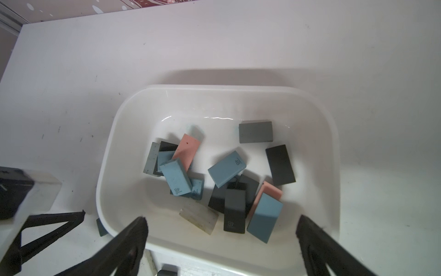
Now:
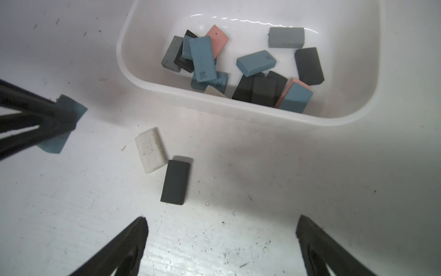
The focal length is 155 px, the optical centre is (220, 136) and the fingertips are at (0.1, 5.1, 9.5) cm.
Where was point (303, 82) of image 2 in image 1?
[275, 186]
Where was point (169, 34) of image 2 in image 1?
[148, 140]
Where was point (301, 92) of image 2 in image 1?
[271, 205]
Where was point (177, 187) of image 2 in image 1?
out of view
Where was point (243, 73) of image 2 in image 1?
[215, 183]
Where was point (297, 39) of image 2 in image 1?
[265, 137]
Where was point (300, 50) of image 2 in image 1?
[269, 149]
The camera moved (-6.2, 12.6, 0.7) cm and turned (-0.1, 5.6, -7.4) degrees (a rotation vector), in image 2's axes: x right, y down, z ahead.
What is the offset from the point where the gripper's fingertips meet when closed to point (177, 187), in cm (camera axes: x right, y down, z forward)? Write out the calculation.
In image 1: out of view, so can't triangulate
Depth by eye ≈ 17.4 cm
Right of the camera ≈ -4.9 cm
Down from the camera ≈ 5.4 cm
Offset = (right, down, depth) − fingertips = (-4.9, 5.4, 17.4) − (0.1, 5.1, 9.5) = (-5.0, 0.3, 7.9) cm
Between the fingers? no
